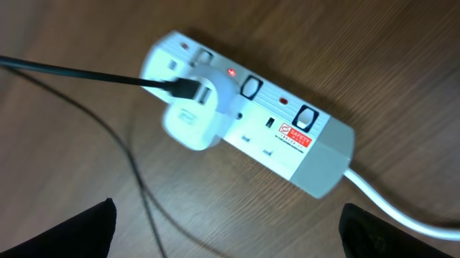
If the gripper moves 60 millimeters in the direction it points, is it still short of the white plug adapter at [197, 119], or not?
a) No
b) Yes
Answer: b) Yes
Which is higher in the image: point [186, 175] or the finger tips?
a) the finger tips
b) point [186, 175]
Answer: b) point [186, 175]
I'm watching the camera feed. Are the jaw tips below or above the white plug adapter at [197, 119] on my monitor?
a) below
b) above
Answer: a) below
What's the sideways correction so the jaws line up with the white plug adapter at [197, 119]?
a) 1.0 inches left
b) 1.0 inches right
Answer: a) 1.0 inches left
